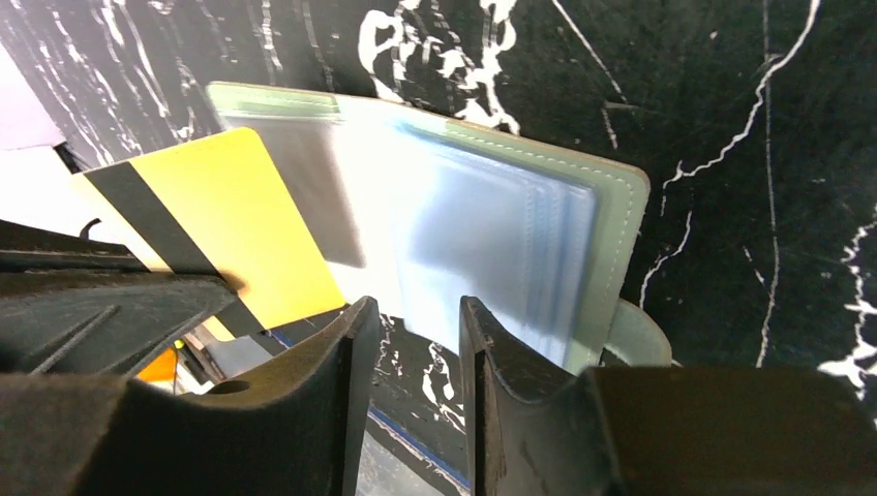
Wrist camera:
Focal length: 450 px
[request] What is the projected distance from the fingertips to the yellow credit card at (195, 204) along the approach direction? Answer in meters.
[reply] About 0.018 meters, forward only.
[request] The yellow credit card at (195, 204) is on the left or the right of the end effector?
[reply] Pretty sure it's left.
